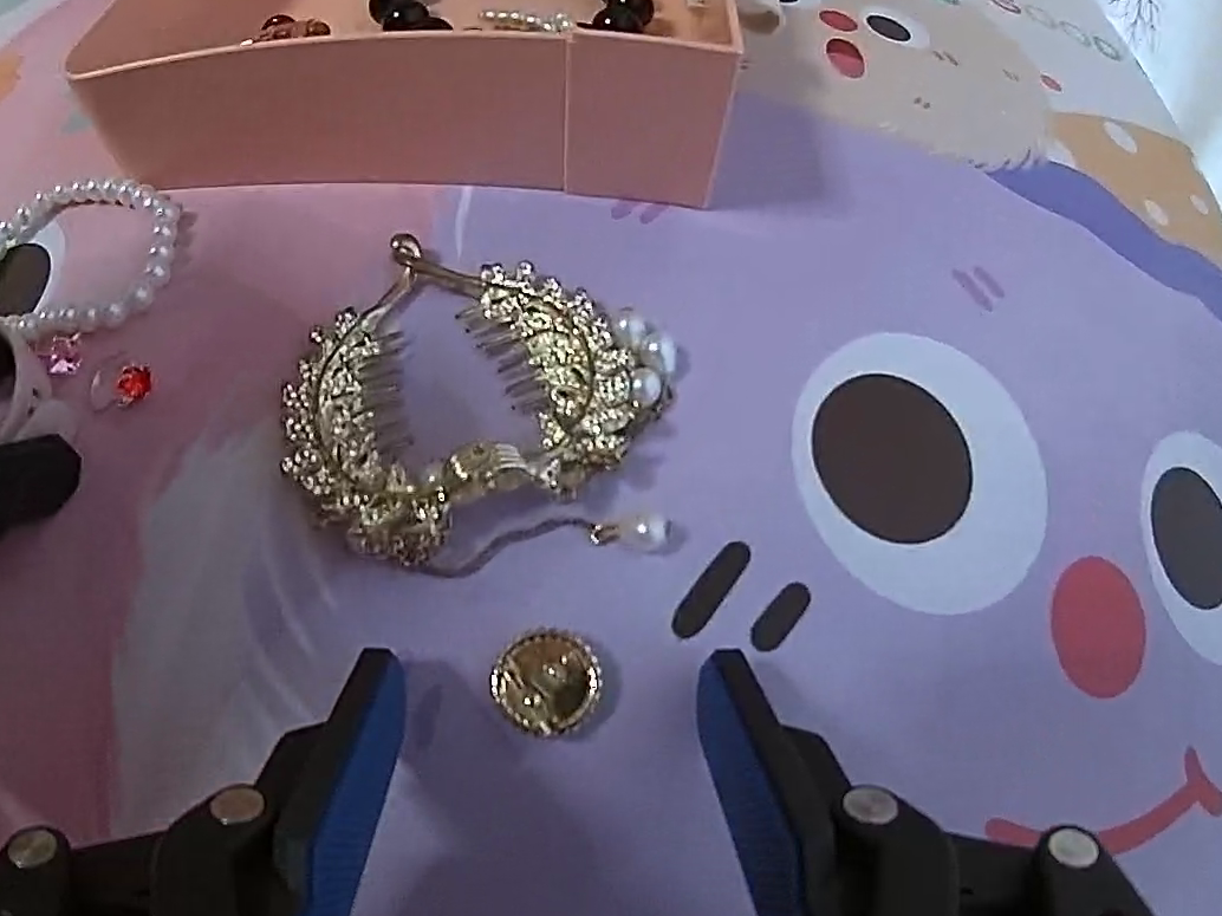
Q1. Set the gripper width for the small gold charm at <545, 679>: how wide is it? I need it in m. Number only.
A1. 0.019

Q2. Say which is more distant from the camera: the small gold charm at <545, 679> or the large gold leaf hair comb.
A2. large gold leaf hair comb

